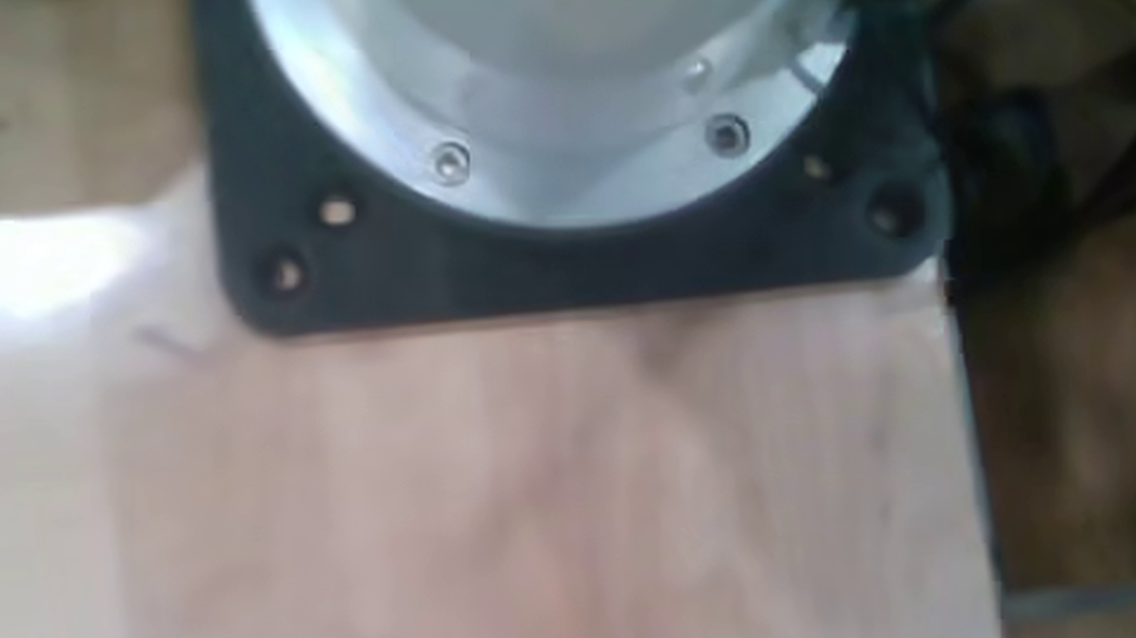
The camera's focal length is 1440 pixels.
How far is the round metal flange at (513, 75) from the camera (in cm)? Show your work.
Real size ≈ 10.4 cm
Opposite edges: (265, 38), (802, 120)
Apparent size = √((802 − 265)² + (120 − 38)²) = 543 px
Depth = focal length × real size ÷ apparent size = 1440 × 10.4 ÷ 543 = 27.6 cm
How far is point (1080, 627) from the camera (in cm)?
103.9
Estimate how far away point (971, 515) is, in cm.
29.1
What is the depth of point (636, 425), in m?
0.290
